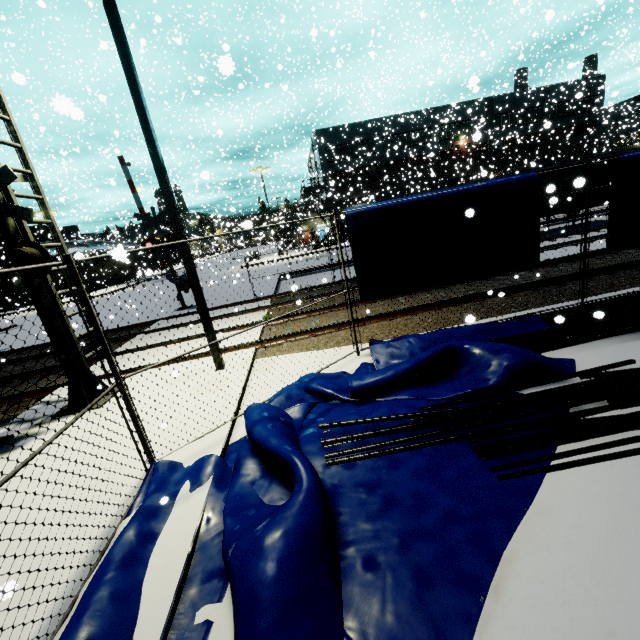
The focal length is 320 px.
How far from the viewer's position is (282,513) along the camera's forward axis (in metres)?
2.99

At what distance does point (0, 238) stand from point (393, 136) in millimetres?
52662

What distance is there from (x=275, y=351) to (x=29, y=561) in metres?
5.70

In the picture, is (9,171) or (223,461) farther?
(9,171)

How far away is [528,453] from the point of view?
3.74 meters

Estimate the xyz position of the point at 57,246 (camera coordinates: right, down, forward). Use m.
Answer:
(-5.49, -1.54, 6.69)

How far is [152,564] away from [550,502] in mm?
3943

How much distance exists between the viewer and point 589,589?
7.96ft

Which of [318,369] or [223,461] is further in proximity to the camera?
[318,369]

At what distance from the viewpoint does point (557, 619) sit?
7.55 ft

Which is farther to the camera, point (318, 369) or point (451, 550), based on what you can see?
point (318, 369)

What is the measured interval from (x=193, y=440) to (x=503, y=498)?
4242mm

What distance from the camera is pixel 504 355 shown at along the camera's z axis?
5020 mm

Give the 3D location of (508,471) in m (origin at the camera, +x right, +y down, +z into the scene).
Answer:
(2.09, 1.68, 3.55)

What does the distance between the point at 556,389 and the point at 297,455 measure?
12.4 feet

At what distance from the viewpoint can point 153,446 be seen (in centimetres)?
512

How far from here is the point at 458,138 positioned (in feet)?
148

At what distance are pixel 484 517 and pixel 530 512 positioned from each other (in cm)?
44

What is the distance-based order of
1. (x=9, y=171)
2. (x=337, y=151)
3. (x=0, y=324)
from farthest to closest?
(x=337, y=151) → (x=0, y=324) → (x=9, y=171)

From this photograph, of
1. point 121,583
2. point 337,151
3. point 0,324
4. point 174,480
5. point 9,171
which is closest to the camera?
point 121,583

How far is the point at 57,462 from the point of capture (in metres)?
5.20

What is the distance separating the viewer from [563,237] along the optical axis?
50.8 ft

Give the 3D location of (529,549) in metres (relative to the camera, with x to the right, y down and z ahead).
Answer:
(1.81, 1.99, 2.77)
